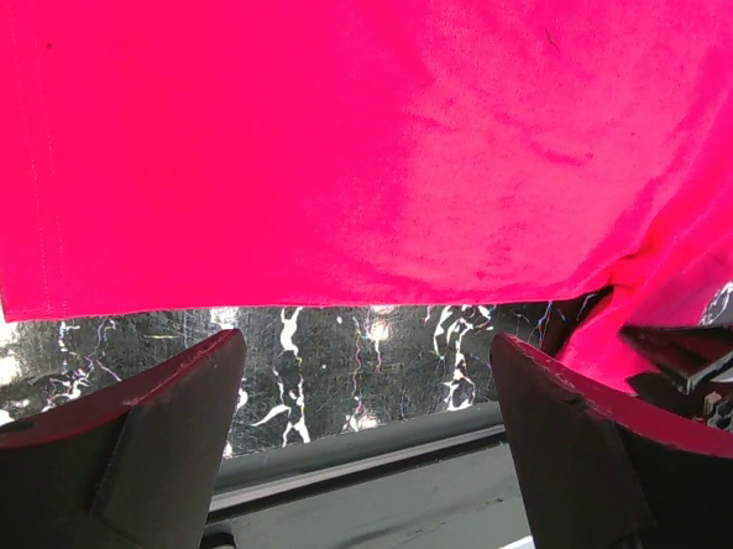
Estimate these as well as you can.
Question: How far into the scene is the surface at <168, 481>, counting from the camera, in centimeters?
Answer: 9.4 centimetres

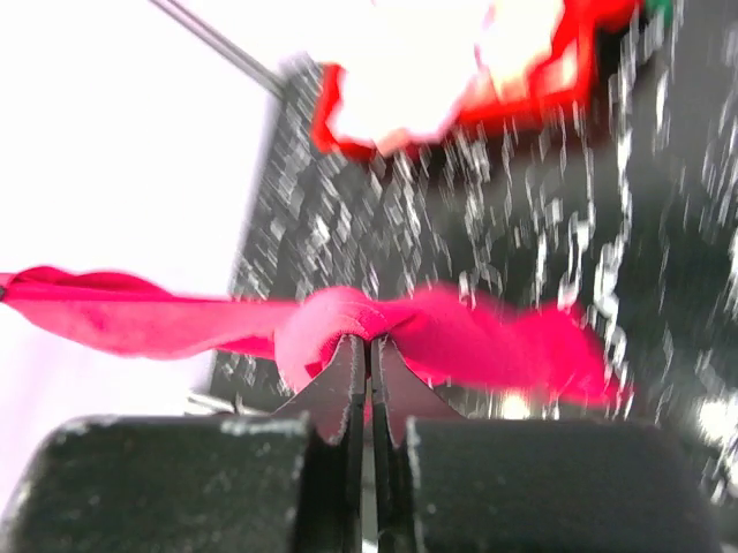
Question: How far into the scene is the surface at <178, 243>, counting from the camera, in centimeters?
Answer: 89.9 centimetres

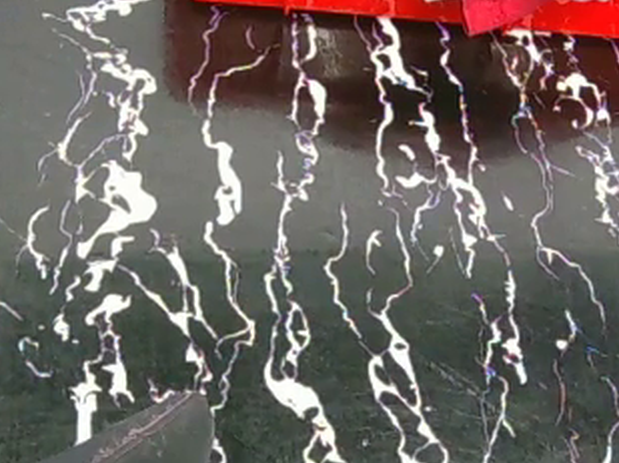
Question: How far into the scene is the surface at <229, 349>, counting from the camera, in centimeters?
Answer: 41.3 centimetres

